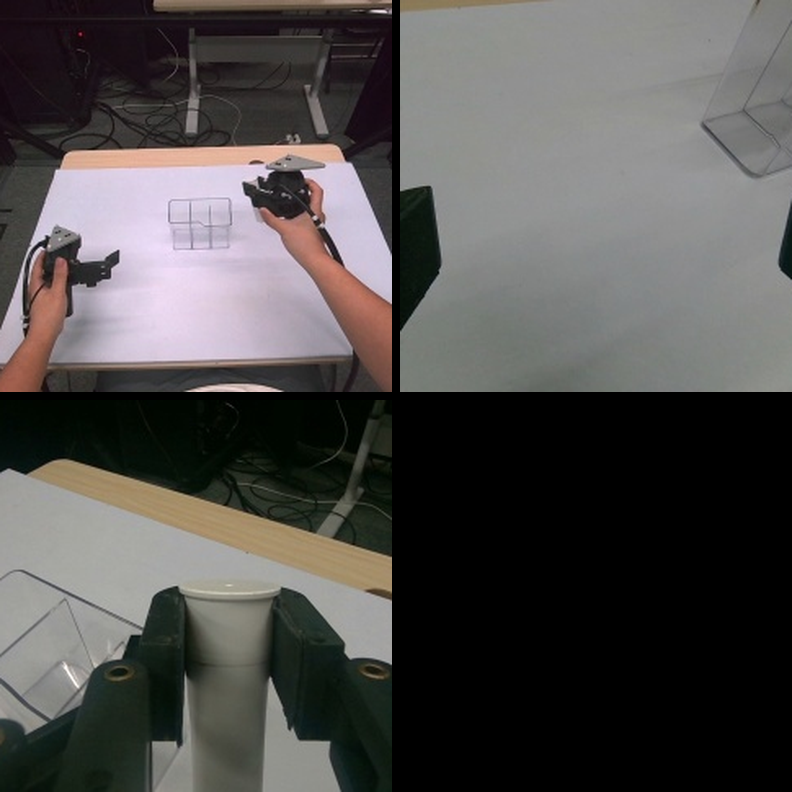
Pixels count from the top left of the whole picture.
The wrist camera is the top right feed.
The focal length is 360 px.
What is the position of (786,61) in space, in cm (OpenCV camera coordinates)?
(10.2, -7.2, 19.1)

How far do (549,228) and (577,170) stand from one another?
4.4 cm

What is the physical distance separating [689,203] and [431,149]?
0.514 feet

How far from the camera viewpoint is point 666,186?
0.217 meters

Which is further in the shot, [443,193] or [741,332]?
[443,193]

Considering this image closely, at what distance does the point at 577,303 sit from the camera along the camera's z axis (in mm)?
164

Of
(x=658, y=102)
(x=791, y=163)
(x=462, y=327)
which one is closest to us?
(x=462, y=327)

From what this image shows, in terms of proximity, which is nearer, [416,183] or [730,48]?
[416,183]

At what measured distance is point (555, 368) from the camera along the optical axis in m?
0.145

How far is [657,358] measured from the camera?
15.4cm

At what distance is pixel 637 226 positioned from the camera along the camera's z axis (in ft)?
0.642

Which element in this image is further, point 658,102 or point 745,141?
point 658,102

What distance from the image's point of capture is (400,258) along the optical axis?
0.070 m

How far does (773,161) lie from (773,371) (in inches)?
4.92

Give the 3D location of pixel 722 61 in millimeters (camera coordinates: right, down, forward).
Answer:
(113, -121, 319)

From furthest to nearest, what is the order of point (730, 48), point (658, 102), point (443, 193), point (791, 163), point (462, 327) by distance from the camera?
point (730, 48)
point (658, 102)
point (791, 163)
point (443, 193)
point (462, 327)

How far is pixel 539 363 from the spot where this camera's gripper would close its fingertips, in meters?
0.075

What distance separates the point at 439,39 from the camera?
0.920 ft

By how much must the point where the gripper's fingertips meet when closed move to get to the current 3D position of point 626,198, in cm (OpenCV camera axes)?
(1.1, -0.6, 9.3)

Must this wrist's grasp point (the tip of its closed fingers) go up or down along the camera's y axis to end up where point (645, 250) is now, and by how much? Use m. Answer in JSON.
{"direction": "down", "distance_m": 0.021}

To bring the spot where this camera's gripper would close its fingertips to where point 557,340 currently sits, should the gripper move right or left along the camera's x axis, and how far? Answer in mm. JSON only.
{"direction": "left", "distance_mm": 23}

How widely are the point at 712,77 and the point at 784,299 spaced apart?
0.633 ft

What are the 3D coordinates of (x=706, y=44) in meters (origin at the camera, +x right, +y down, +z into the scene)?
(0.103, -0.142, 0.334)

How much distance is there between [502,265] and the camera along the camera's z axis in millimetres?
170

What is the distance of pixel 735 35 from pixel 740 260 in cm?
26.2

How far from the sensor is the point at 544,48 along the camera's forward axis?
0.293 metres

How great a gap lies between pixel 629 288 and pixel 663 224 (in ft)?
0.147
